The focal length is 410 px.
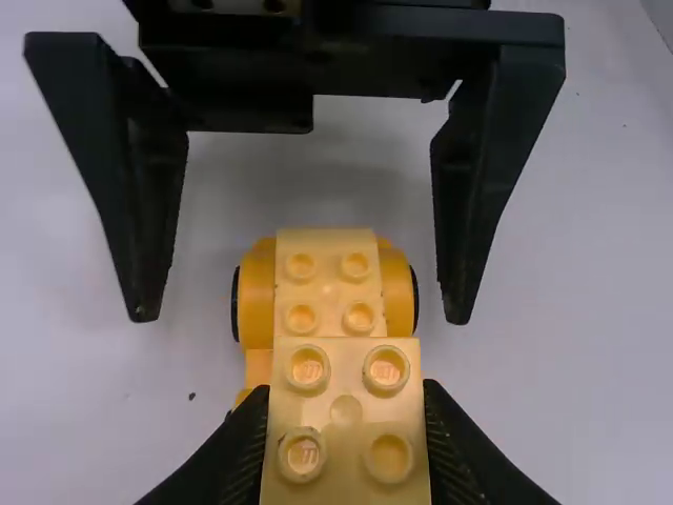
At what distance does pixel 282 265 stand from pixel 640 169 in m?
0.20

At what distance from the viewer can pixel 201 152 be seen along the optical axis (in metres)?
0.19

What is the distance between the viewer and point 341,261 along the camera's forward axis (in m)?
0.12

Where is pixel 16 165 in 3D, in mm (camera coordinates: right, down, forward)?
(-143, -39, 177)

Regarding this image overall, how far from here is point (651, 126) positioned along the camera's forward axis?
228 millimetres

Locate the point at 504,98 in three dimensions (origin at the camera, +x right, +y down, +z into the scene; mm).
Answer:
(42, -41, 107)

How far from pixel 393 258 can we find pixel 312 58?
6.4cm

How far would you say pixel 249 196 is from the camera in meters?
0.18

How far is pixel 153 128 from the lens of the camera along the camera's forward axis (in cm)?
12.8

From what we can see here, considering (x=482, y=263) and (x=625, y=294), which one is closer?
(x=482, y=263)

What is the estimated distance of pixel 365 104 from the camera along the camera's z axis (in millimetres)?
214

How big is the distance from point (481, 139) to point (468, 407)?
92 mm

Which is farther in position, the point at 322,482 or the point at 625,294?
the point at 625,294

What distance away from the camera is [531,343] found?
0.521 feet

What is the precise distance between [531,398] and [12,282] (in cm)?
19.7

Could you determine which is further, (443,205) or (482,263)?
(443,205)

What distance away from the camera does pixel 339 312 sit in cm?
11.6

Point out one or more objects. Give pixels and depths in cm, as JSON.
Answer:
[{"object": "yellow block", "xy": [347, 421], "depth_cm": 8.0}]
